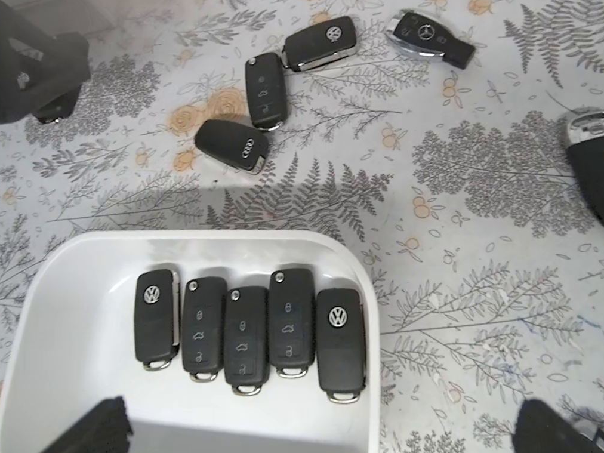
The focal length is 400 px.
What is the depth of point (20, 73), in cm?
24.2
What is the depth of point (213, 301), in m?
0.300
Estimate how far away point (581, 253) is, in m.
0.272
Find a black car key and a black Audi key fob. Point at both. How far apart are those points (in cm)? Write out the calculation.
Black car key: pixel (292, 284), depth ≈ 29.1 cm
Black Audi key fob: pixel (602, 154), depth ≈ 27.3 cm
Offset in the image plane ≈ 22.9 cm
Depth offset = 29.1 - 27.3 = 1.8 cm
Total distance = √(offset in the image plane² + depth offset²) = √(22.9² + 1.8²) = 23.0 cm
